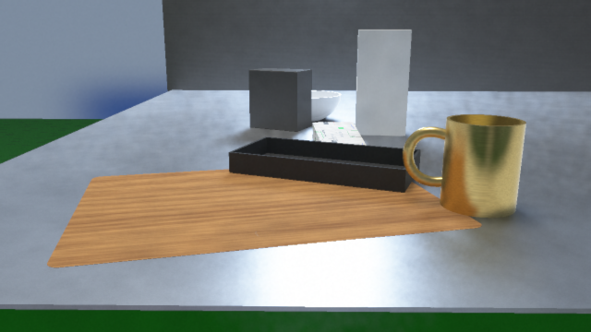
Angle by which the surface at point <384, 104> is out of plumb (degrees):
0
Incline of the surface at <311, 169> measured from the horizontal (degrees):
90
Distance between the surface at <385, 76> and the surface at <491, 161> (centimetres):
37
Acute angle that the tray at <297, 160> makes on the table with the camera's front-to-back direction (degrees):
68
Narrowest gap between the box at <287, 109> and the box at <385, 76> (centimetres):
8
